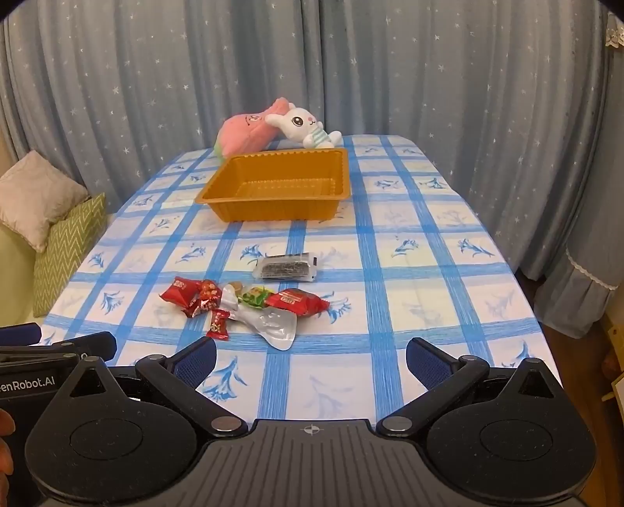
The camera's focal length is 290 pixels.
the move from the red bar at [298, 301] to the dark seaweed packet at [287, 266] in camera left/right, up/down, forward/back?
19mm to the left, then 40mm up, then 75mm forward
What 3D move in camera directions (left/right, up/down, forward/back) takes the dark seaweed packet at [287, 266] to the position of the small red candy at [218, 325]?
78mm to the left, then 71mm down, then 62mm back
